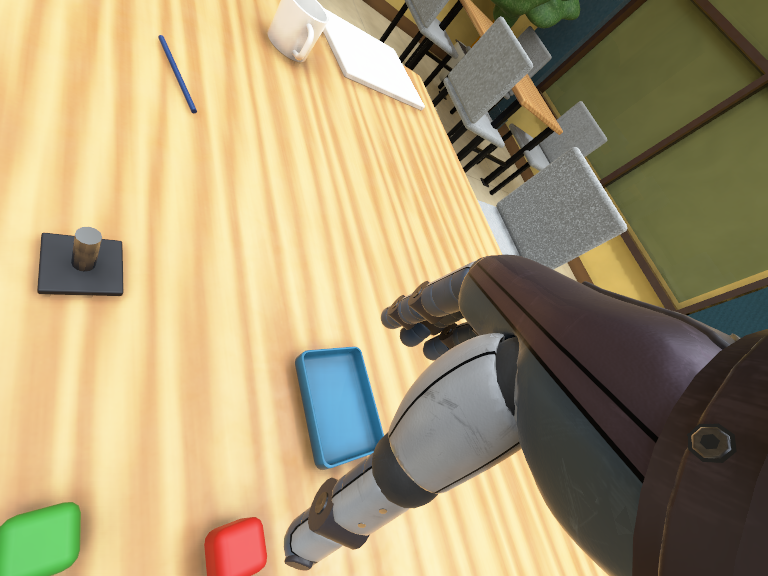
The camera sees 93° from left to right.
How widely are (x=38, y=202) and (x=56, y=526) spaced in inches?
11.20

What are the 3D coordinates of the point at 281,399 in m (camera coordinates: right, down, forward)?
(-0.114, 0.124, 0.405)

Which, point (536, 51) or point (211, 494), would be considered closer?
point (211, 494)

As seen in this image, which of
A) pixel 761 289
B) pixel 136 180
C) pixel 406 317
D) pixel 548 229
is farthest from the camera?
pixel 761 289

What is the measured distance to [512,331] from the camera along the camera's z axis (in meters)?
0.08

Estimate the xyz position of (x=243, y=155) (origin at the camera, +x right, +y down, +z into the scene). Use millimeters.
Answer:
(-209, -197, 540)

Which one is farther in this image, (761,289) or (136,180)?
(761,289)

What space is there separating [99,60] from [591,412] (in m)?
0.64

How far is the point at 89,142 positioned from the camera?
1.320ft

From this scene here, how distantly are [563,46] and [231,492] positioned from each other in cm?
475.6

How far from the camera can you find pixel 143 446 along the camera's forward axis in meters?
0.31

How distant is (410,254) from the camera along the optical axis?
69.6cm

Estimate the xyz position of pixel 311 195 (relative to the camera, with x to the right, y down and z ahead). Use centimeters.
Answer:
(-11.8, -15.1, 59.5)

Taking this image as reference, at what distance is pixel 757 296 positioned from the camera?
2.63 m

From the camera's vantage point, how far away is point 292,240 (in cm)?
52.4

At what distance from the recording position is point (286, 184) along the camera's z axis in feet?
1.87

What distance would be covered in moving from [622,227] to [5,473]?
5.867 ft

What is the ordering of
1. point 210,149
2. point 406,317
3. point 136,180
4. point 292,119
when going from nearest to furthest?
1. point 406,317
2. point 136,180
3. point 210,149
4. point 292,119

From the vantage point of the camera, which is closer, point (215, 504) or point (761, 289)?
point (215, 504)

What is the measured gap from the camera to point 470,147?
276.3 centimetres

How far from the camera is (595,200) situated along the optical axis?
156.3cm

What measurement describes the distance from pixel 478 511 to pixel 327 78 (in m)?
0.87

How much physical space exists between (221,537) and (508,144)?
15.530 feet
